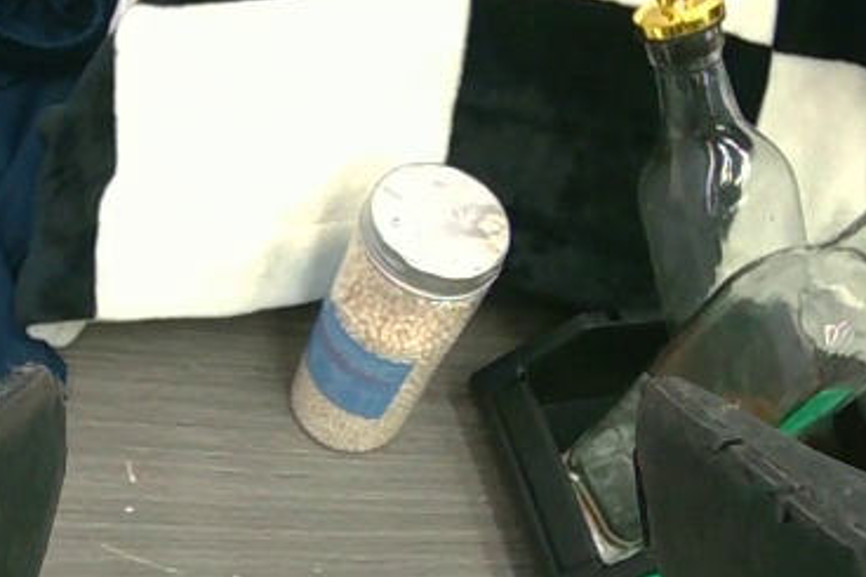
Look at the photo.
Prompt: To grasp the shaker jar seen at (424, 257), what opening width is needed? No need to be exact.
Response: Roughly 5 cm.

